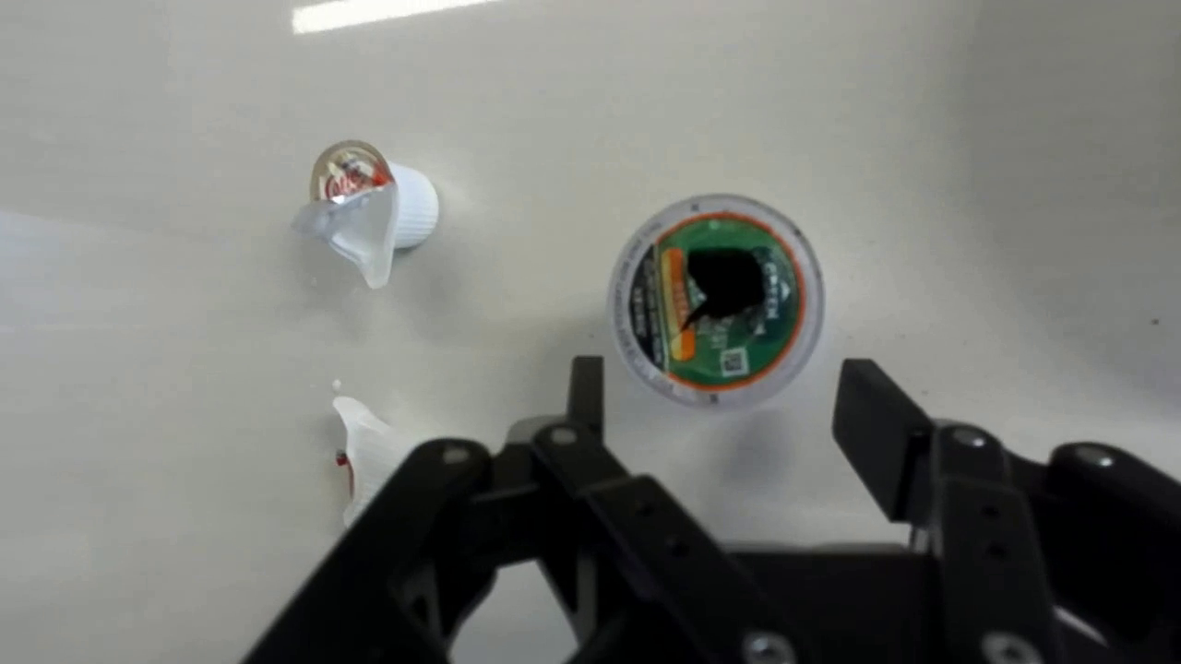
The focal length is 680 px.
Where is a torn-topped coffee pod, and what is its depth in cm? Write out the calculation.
Location: (724, 332)
Opposite edges: (609, 301), (824, 301)
Size in the image = 824 - 609 = 215 px
Actual size ≈ 4.8 cm
Distance = focal length * actual size / size in the image = 680 * 4.8 / 215 = 15.2 cm
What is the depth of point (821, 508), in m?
0.187
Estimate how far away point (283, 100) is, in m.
0.257
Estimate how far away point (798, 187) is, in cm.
19.0
